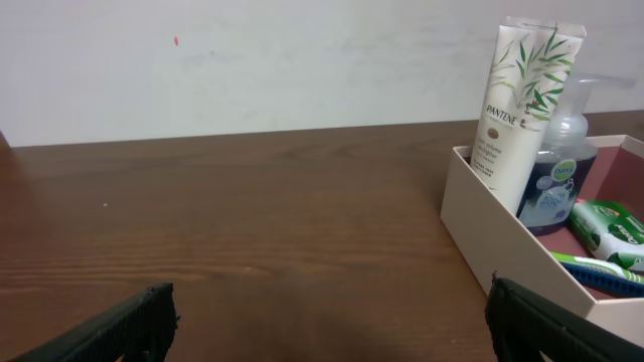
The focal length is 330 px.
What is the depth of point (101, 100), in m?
0.560
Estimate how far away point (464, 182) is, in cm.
30.9
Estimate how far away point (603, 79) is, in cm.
58.0
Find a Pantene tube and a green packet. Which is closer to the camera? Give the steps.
Pantene tube: at (537, 44), depth ~ 23.1 cm
Green packet: at (609, 230), depth ~ 30.3 cm
Depths: 23.1 < 30.3
Closer: Pantene tube
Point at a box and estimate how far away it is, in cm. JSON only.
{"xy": [499, 247], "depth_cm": 25.6}
